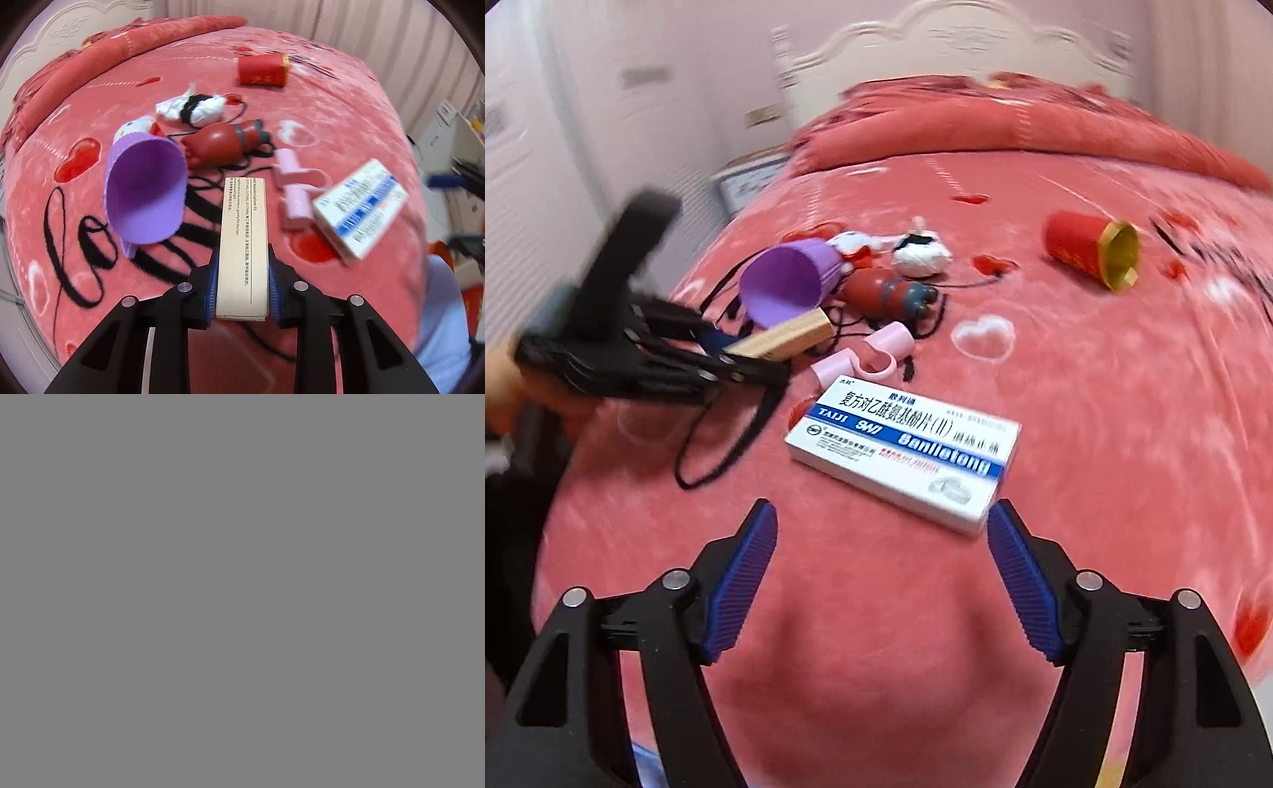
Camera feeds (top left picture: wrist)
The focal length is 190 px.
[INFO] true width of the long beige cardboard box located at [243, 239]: 27mm
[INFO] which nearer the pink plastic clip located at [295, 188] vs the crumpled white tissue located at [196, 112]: The pink plastic clip
